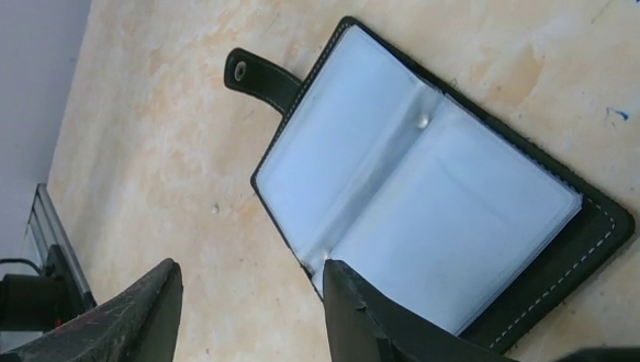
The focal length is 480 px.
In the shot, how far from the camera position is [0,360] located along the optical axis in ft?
0.22

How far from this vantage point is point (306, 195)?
226 millimetres

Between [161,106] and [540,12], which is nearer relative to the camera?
[540,12]

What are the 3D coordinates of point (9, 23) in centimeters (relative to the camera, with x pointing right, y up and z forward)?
(-44.7, 22.8, 64.4)

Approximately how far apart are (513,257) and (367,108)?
0.289ft

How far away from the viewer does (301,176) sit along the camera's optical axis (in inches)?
9.10

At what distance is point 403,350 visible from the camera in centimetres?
7.8

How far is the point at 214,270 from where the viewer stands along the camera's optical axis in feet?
0.97

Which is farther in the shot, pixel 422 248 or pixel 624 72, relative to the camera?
pixel 422 248

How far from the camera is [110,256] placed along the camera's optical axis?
44.0 cm

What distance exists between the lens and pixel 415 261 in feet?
0.58

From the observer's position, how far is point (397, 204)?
0.614 ft

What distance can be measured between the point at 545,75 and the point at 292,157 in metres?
0.12

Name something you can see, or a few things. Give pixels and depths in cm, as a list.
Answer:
- card holder (427,192): 17.8 cm

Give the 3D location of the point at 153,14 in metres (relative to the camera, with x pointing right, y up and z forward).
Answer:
(-0.166, 0.165, 0.463)

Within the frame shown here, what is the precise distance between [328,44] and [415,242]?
116 millimetres

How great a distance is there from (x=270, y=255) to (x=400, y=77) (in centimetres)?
11.5

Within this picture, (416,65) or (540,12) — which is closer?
(540,12)
